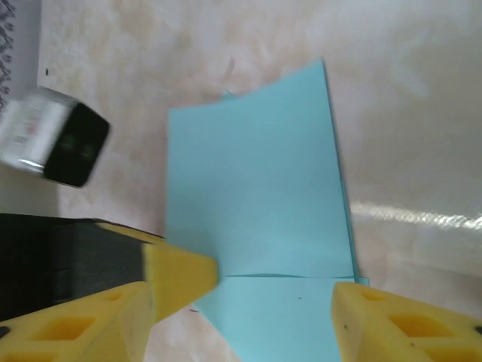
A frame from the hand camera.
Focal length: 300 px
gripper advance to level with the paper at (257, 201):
0.07m
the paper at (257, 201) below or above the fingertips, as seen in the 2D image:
above
